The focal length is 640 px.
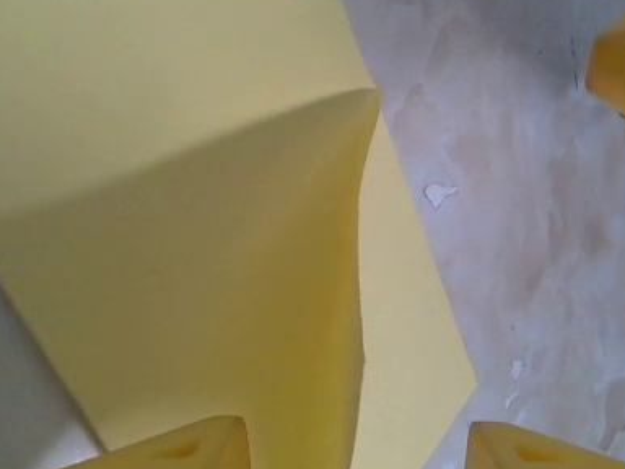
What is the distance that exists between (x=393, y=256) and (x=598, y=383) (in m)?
0.149

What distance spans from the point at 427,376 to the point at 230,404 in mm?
67

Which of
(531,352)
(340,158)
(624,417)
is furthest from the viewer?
(624,417)

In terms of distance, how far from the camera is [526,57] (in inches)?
8.75

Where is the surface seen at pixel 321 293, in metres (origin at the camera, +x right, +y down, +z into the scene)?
(0.002, 0.013, 0.146)

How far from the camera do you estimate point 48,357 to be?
10.3 cm

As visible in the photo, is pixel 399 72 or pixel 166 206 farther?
pixel 399 72

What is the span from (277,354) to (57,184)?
57mm

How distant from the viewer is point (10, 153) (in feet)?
0.325

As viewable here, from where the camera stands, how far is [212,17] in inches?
4.94

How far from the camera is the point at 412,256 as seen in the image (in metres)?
0.171

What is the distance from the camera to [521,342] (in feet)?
0.704

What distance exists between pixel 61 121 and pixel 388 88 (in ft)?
0.286

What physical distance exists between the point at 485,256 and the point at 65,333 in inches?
5.23

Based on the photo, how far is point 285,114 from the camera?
0.457 feet

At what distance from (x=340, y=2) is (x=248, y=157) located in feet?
0.162

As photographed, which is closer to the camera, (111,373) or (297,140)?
(111,373)

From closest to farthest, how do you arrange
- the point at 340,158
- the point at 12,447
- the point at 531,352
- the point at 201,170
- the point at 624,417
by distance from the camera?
1. the point at 12,447
2. the point at 201,170
3. the point at 340,158
4. the point at 531,352
5. the point at 624,417

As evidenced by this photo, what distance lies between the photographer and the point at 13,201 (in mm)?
99

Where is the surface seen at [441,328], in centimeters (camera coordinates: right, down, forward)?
(3.7, 2.6, 18.0)

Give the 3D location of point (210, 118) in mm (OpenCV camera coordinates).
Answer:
(-20, -23, 125)

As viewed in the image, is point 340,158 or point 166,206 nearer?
point 166,206

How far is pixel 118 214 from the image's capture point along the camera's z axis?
0.365 ft
